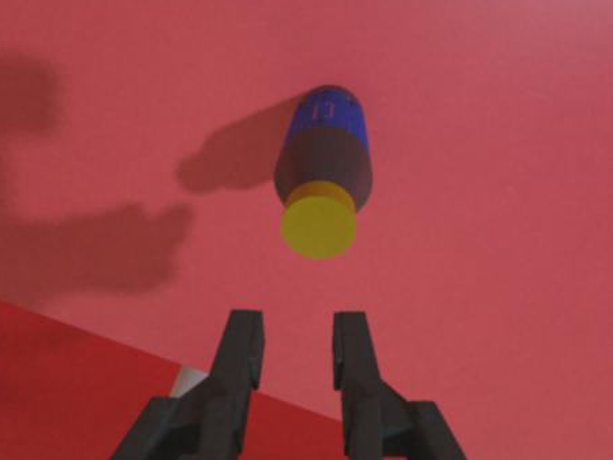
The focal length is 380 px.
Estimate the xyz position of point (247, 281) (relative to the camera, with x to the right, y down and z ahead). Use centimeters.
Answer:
(-5.4, 4.8, 35.4)

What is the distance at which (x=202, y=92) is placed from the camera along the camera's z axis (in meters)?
0.261

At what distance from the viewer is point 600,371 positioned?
0.384m

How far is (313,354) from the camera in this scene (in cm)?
40.4

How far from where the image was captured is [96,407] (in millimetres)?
1665

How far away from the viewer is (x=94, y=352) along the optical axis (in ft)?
4.766

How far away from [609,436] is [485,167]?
40.0cm

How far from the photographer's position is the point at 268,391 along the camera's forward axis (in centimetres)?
44.6

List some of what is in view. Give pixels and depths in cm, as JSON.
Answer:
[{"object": "bottle", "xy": [324, 172], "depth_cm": 16.1}]

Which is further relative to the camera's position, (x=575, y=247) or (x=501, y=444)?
(x=501, y=444)

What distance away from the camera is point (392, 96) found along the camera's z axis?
252mm

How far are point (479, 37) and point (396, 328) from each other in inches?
10.09

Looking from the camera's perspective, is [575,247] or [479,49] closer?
[479,49]

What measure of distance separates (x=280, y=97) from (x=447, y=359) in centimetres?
30.5

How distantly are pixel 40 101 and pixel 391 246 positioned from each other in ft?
0.928

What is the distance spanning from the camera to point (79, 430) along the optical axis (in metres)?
1.788

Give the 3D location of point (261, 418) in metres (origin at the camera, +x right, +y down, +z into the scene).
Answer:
(-0.187, 0.786, 1.613)
